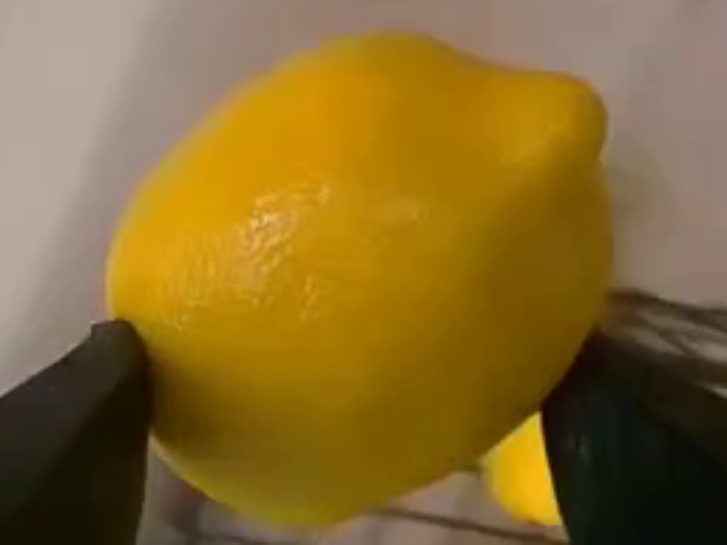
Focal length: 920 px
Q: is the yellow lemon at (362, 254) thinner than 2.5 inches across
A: yes
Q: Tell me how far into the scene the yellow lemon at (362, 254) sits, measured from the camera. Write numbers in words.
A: three inches
